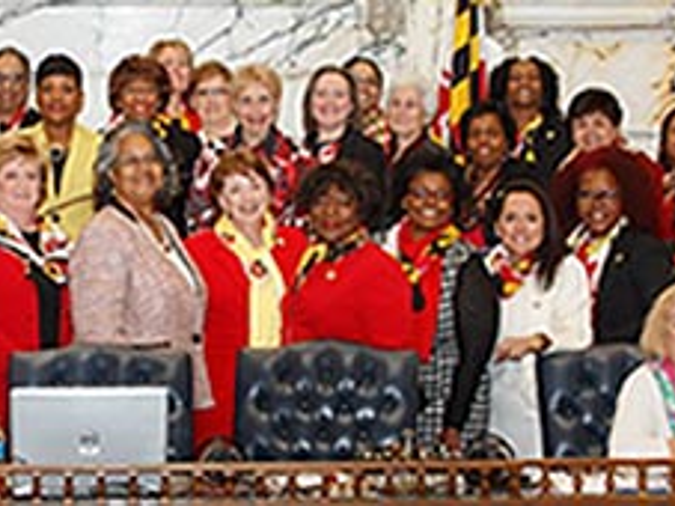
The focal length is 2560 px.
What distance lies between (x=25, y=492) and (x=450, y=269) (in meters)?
2.65

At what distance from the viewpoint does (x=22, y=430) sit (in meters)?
6.34

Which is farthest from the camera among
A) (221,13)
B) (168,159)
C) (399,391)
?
(221,13)

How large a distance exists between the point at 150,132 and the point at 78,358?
6.37 ft

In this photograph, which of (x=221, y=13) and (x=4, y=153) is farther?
(x=221, y=13)

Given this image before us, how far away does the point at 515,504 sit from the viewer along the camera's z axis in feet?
20.2

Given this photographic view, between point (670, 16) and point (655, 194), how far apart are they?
2303mm

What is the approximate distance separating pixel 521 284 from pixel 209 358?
1104 mm

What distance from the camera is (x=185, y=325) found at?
8.28 meters

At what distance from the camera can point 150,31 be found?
1107 centimetres

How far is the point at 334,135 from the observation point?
9585mm

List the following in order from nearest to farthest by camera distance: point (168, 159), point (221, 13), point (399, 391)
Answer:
1. point (399, 391)
2. point (168, 159)
3. point (221, 13)

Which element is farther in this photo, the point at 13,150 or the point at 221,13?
the point at 221,13

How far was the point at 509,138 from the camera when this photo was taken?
32.1 feet

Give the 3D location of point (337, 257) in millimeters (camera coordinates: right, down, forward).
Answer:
(-1, 15, 8552)

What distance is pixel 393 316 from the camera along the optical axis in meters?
8.44

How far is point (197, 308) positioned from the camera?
27.5ft

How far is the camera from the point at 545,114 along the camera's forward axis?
9.99 meters

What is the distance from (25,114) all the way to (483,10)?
7.65ft

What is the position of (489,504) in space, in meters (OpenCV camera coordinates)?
(0.36, 0.60, 6.12)

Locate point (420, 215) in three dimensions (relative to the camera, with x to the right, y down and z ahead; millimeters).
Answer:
(283, -127, 8798)

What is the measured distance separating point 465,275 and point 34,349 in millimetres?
1440
